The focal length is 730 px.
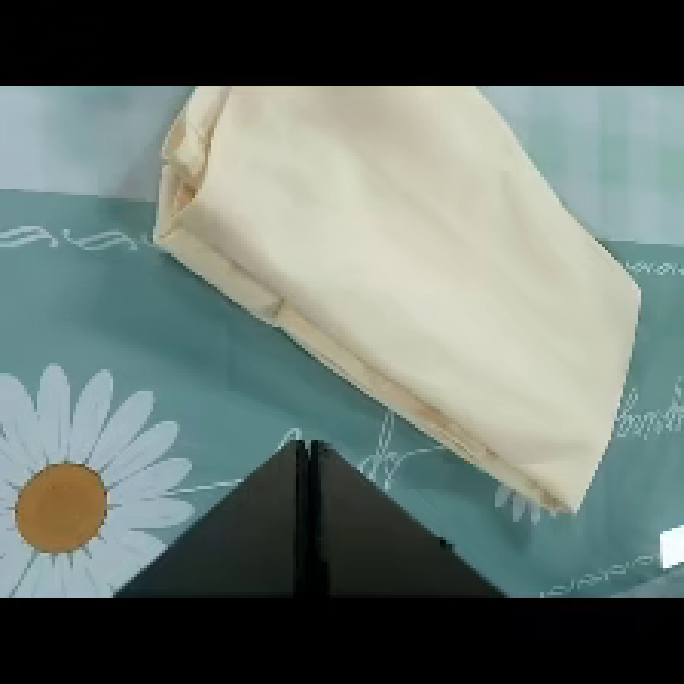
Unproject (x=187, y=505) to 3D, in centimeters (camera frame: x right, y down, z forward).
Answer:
(-6.1, 7.0, 34.0)

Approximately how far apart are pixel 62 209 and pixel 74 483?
115mm

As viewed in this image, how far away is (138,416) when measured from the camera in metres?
0.325

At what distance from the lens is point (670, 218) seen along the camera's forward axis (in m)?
0.591

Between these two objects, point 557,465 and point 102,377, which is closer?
point 102,377

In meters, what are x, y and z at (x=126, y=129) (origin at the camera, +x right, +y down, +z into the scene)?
(-0.084, -0.098, 0.321)

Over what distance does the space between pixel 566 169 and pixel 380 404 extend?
0.756 ft

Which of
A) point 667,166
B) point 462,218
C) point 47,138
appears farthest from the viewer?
point 667,166

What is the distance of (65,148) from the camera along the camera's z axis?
30.5 centimetres

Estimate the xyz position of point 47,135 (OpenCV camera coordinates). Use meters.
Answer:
(-0.111, -0.089, 0.300)

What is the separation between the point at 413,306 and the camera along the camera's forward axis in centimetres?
37.6

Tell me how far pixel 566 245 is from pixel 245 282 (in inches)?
8.83

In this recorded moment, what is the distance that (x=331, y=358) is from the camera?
37.3 cm

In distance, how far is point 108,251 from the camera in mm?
316

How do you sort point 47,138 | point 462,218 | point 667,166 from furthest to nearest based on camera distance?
1. point 667,166
2. point 462,218
3. point 47,138

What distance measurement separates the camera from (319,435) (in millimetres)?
385

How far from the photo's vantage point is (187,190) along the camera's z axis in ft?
1.082

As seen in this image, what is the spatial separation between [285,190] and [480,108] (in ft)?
0.507

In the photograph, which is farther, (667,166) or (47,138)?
(667,166)

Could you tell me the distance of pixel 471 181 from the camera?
0.416 metres

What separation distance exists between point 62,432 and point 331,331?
131mm

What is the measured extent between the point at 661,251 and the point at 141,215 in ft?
1.433
